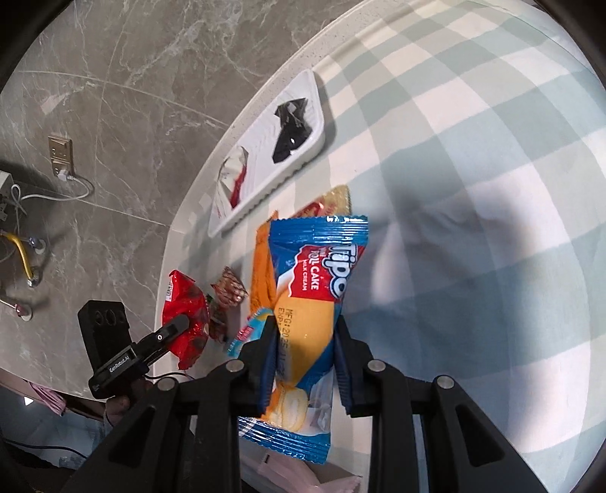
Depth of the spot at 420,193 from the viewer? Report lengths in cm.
14.0 centimeters.
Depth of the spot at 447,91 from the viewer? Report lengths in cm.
12.8 centimeters.
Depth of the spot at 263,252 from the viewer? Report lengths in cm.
24.9 centimeters.
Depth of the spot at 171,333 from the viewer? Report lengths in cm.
20.7 centimeters.
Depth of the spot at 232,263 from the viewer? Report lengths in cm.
34.0 centimeters.
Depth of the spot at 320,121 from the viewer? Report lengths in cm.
20.0 centimeters.
